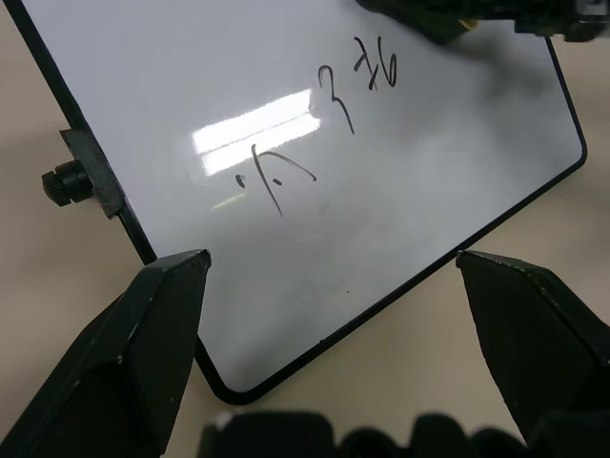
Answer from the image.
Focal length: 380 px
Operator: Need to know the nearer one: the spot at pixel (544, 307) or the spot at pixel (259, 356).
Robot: the spot at pixel (544, 307)
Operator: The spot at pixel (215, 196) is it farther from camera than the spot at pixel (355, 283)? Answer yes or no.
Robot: no
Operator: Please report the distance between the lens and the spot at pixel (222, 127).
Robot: 5.9 inches
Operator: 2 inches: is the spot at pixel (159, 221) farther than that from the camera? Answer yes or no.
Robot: yes
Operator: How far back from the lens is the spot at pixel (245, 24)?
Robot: 6.2 inches
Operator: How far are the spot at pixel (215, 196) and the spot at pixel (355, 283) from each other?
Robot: 2.9 inches
